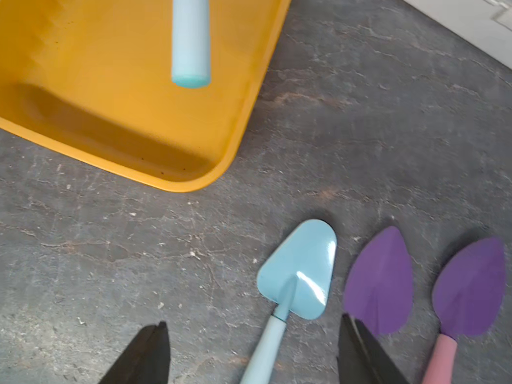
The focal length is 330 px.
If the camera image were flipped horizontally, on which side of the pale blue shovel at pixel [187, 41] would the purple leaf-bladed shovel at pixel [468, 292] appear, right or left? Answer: left
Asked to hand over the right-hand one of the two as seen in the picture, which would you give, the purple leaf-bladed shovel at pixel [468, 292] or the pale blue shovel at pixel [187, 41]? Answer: the purple leaf-bladed shovel
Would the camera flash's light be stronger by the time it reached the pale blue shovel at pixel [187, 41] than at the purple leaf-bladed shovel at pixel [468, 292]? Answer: yes
